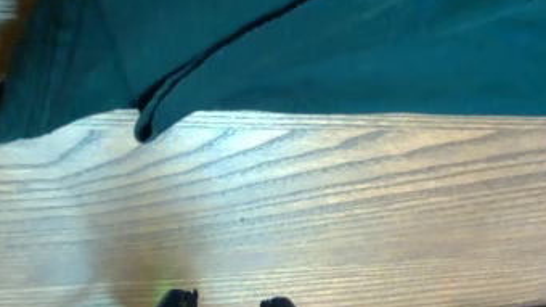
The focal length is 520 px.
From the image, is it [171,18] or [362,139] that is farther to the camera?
[362,139]

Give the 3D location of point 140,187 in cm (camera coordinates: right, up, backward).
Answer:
(-6.7, -1.7, -25.8)

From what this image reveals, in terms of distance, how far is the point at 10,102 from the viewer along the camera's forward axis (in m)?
0.182

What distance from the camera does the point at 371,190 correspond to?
306 millimetres

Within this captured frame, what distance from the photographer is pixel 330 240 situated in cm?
33.2

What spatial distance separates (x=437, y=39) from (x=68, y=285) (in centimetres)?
24.0

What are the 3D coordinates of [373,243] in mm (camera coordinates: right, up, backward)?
(64, -58, -347)

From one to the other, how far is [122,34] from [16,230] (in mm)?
137

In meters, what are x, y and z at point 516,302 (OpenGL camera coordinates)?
(0.207, -0.127, -0.468)

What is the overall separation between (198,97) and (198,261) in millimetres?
131

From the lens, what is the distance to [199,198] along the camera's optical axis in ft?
0.902

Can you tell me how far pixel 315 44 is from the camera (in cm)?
21.7

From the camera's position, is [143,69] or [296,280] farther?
[296,280]

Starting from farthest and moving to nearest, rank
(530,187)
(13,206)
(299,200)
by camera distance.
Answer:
(530,187)
(299,200)
(13,206)

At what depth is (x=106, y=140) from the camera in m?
0.232

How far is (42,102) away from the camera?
7.35 inches

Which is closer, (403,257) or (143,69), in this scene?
(143,69)

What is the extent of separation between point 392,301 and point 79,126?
28.6 centimetres

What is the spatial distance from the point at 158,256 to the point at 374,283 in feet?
0.544

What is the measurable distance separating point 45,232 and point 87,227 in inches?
0.84

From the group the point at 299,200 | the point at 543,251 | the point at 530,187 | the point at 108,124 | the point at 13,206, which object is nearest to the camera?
the point at 108,124

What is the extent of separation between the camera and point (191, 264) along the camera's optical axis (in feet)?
1.036

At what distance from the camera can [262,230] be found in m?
0.309
